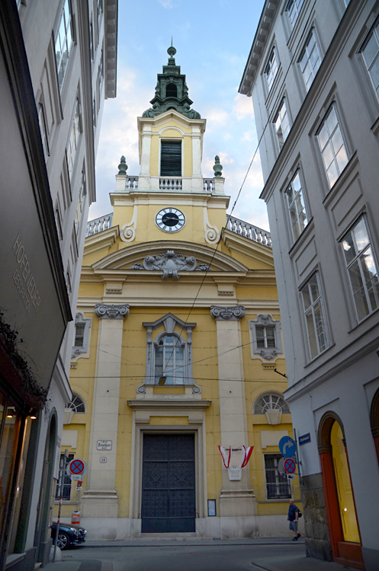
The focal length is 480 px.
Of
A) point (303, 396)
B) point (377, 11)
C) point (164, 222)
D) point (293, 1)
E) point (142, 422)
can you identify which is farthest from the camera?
point (164, 222)

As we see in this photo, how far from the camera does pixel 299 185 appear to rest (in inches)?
560

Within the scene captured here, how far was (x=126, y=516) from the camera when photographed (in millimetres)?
19109

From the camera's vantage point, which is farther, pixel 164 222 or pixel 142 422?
pixel 164 222

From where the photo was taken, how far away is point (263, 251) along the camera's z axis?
24.8 meters

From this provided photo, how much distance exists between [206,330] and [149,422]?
5019 millimetres

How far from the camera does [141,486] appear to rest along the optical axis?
66.1ft

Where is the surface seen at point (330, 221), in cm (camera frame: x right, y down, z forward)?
(348, -159, 1184)

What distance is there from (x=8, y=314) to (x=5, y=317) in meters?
0.12

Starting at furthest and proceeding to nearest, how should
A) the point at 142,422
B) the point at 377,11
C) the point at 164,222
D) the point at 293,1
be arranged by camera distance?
the point at 164,222
the point at 142,422
the point at 293,1
the point at 377,11

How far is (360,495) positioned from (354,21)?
404 inches

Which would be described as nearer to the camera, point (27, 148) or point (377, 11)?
point (27, 148)

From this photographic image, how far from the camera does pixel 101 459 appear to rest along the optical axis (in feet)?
65.3

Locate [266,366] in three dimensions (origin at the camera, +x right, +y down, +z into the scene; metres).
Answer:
(3.57, 3.77, 22.30)

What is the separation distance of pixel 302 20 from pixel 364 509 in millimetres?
13278

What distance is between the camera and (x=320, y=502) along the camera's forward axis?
1152cm

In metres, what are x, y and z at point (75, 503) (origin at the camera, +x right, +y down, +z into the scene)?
(-4.58, 8.74, 19.23)

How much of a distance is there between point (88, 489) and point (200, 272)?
1091 centimetres

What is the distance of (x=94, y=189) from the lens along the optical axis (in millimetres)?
17734

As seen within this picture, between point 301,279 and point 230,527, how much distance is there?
37.1 ft

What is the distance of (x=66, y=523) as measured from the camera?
17312 millimetres

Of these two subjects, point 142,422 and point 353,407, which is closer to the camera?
point 353,407

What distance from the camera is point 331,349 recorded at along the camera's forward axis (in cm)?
1126
